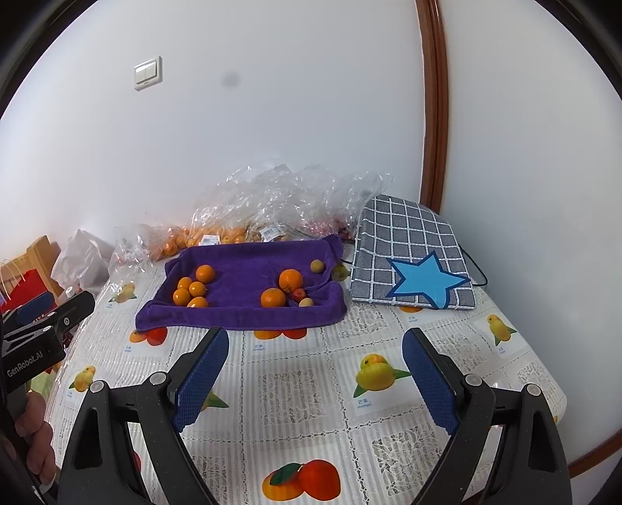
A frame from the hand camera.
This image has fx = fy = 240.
What is the distance between the camera and the spot at pixel <314, 321>?
1. 359 millimeters
2. 169 millimeters
3. 1629 millimeters
4. 765 millimeters
1. 359 millimeters
depth of the spot at pixel <290, 455>
1. 95 millimeters
2. 203 millimeters
3. 44 millimeters
2. 203 millimeters
Find the depth of the spot at pixel <158, 342>.
1. 1379 millimeters
2. 676 millimeters
3. 331 millimeters
3. 331 millimeters
Range to the spot at pixel <297, 60>?
1. 456 millimeters
2. 754 millimeters
1. 456 millimeters
how far between the spot at pixel <290, 455> and the spot at pixel <297, 60>
1. 787 millimeters
2. 384 millimeters
1. 787 millimeters
Could you tell me how far apart the spot at pixel <323, 405> and the spot at pixel <271, 394> really are?
1. 68 millimeters
2. 33 millimeters
1. 68 millimeters
Please tell me the depth of the spot at pixel <271, 394> as seen from the camera.
1. 594 millimeters
2. 271 millimeters
2. 271 millimeters
what's the real distance the spot at pixel <314, 321> to the spot at pixel <158, 342>
1. 274 millimeters
2. 190 millimeters
3. 395 millimeters
1. 274 millimeters
